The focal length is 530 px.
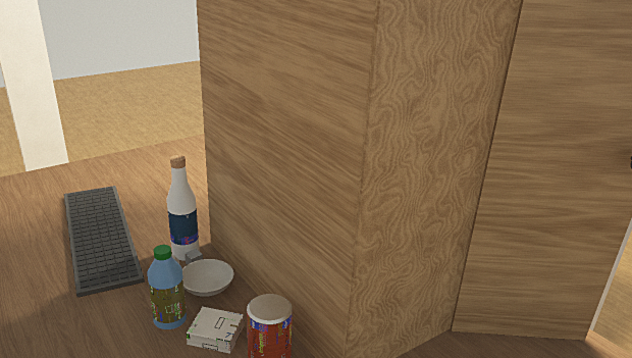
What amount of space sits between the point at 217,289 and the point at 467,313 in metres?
0.465

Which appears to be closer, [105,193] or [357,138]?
[357,138]

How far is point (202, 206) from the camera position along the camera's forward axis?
1.351 meters

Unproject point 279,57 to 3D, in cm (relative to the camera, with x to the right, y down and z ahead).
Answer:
(-5.3, -17.7, 77.8)

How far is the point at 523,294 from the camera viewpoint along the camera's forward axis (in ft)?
3.074

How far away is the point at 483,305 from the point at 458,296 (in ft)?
0.159

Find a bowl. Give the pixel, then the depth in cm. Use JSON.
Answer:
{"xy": [207, 276], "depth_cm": 108.6}

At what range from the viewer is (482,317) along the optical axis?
37.95 inches

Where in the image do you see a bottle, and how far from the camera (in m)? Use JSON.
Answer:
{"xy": [166, 290], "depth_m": 0.910}

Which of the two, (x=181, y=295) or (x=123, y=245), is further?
(x=123, y=245)

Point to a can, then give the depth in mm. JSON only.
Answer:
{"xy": [269, 331], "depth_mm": 832}

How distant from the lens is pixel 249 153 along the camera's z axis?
934 millimetres

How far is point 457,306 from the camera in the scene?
955 millimetres

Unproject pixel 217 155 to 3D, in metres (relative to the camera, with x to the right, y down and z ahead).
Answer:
(-0.196, -0.047, 1.052)

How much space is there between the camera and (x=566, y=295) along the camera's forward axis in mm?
935

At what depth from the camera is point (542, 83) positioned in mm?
770

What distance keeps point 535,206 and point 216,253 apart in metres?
0.660

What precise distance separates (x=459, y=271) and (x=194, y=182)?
0.815 metres

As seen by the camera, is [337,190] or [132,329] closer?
[337,190]

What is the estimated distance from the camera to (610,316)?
225.4 centimetres

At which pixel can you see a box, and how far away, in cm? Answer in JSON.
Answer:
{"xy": [215, 329], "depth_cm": 91.6}
